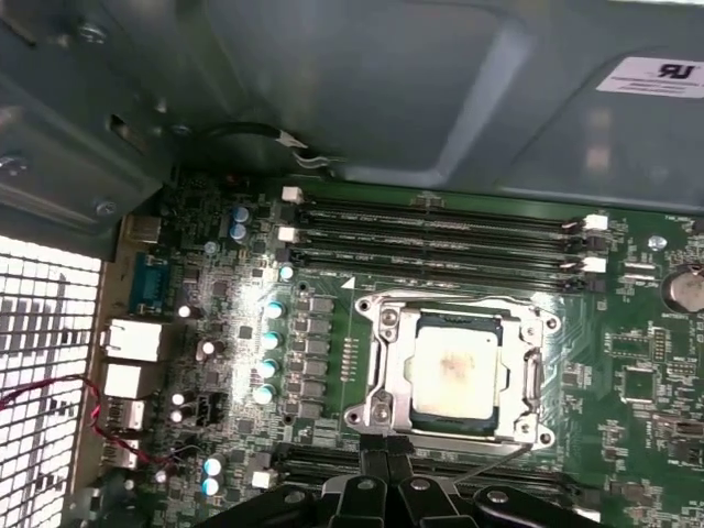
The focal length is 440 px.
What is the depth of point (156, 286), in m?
0.218
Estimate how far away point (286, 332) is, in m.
0.221
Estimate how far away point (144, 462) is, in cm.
20.7
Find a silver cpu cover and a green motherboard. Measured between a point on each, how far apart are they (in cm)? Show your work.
Silver cpu cover: pixel (455, 363), depth ≈ 20.9 cm
Green motherboard: pixel (275, 272), depth ≈ 22.4 cm
Difference across the image ≈ 9.9 cm
Depth difference = 22.4 - 20.9 = 1.5 cm
Distance = √(difference across the image² + depth difference²) = √(9.9² + 1.5²) = 10.0 cm
